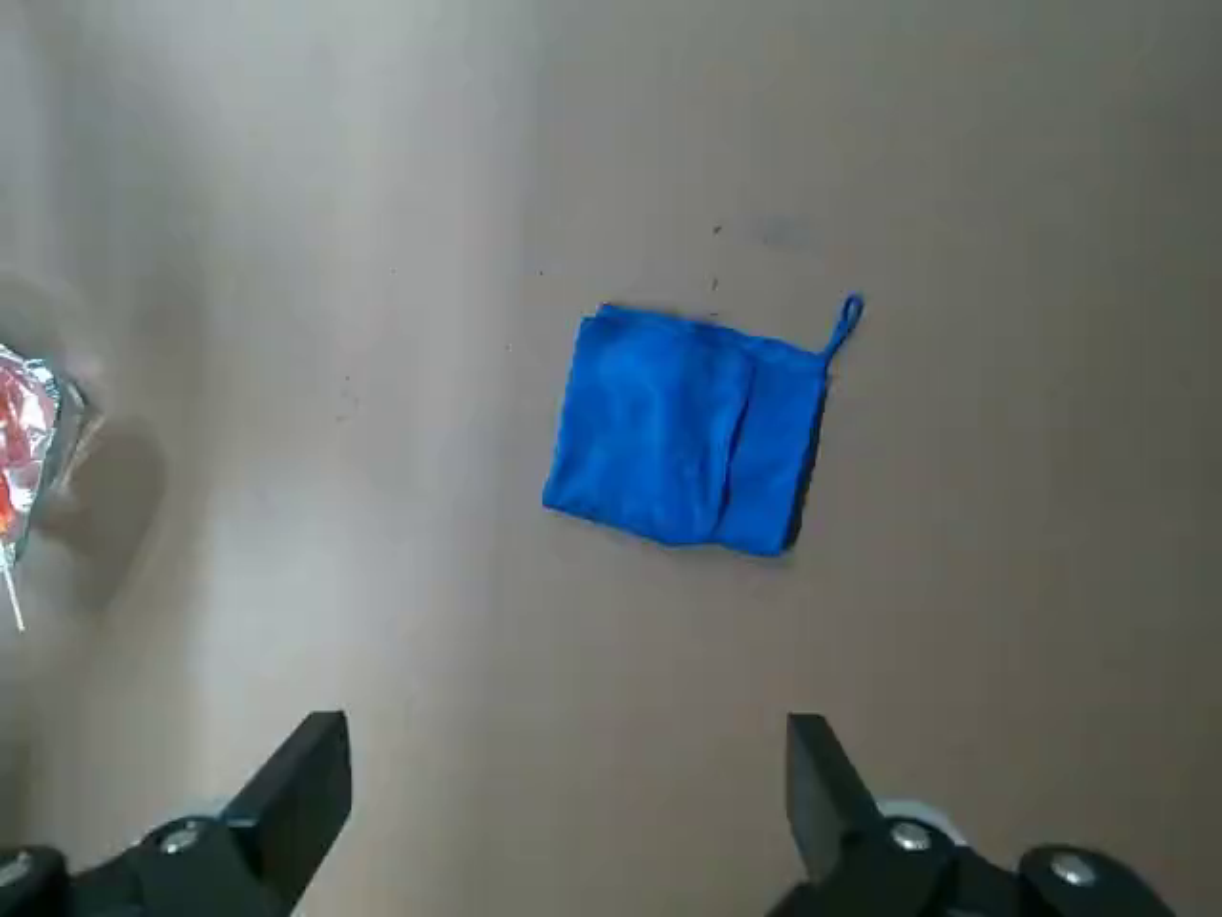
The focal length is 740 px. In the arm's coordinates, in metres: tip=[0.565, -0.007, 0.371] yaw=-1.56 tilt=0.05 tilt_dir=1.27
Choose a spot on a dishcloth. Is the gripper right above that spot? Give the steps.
Dishcloth: at (692, 430)
Where the gripper would land: (625, 489)
Gap right in the picture ≈ 0.044 m
Gap up in the picture ≈ 0.040 m
Picture right, in the arm's axes = (cos(yaw), sin(yaw)) = (cos(-1.56), sin(-1.56)) = (0.011, -1.000)
Picture up, in the arm's axes = (-sin(yaw), cos(yaw)) = (1.000, 0.011)
Move = gap right × picture right + gap up × picture up = 0.044 × (0.011, -1.000) + 0.040 × (1.000, 0.011) = (0.040, -0.044) m
Target = tip + move = (0.565, -0.007) + (0.040, -0.044) = (0.605, -0.051) m
Distance to move = √(0.040² + (-0.044)²) = 0.059 m
Lined up (within 0.02 m)? 0.059 ≥ 0.02, so no
